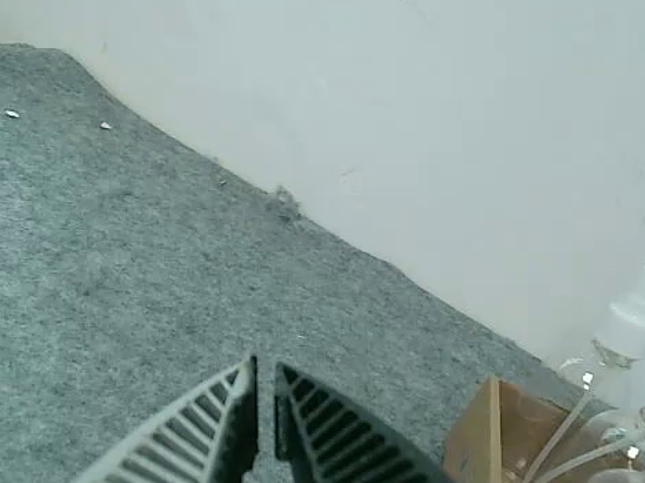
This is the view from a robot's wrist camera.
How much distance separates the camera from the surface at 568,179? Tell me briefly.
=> It's 0.440 metres away.
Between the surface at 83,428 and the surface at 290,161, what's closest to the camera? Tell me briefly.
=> The surface at 83,428 is the nearer one.
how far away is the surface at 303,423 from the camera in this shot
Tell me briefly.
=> The surface at 303,423 sits about 0.110 metres away.
